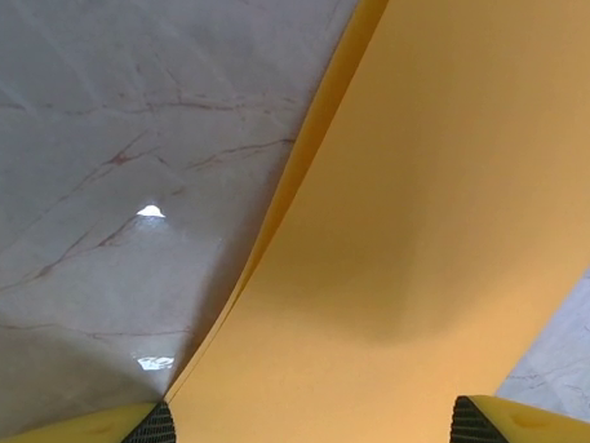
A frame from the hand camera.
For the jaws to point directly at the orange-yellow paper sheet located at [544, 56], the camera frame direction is up.
